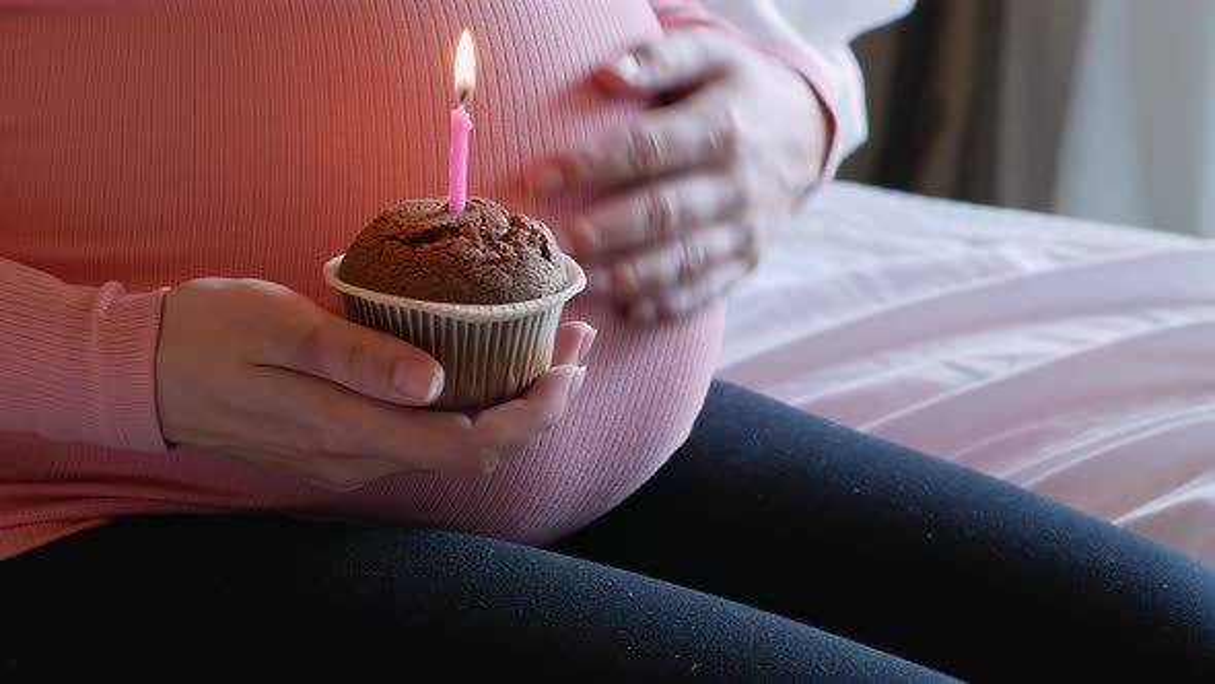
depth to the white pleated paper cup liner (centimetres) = 64
